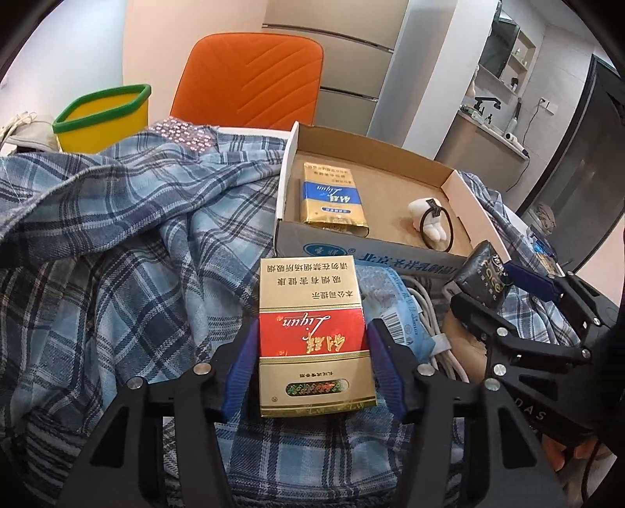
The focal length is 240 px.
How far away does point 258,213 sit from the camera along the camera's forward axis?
0.686 feet

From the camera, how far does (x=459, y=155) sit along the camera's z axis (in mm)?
1091

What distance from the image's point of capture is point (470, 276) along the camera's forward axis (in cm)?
13.9

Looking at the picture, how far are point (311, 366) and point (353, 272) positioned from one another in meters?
0.056

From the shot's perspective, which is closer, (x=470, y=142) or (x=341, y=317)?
(x=341, y=317)

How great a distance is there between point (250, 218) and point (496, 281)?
209mm

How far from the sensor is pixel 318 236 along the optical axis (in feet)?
0.513

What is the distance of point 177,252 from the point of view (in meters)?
0.135

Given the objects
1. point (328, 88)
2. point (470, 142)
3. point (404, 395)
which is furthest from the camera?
point (470, 142)

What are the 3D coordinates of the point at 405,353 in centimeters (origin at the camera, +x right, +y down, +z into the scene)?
(3.7, 3.6, 8.4)

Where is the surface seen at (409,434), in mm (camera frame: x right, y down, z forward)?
(53, 93, 96)

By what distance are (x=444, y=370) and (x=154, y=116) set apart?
1770mm

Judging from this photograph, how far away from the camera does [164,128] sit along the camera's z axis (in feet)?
0.732

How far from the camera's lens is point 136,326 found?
11.7cm

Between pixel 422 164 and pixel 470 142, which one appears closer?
pixel 422 164

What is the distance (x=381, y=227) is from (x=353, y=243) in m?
0.080

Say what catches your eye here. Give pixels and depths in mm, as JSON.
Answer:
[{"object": "blue plaid shirt", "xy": [117, 242], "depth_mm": 109}, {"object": "red-and-gold cigarette pack", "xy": [313, 332], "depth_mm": 113}]

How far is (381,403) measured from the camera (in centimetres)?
10.9
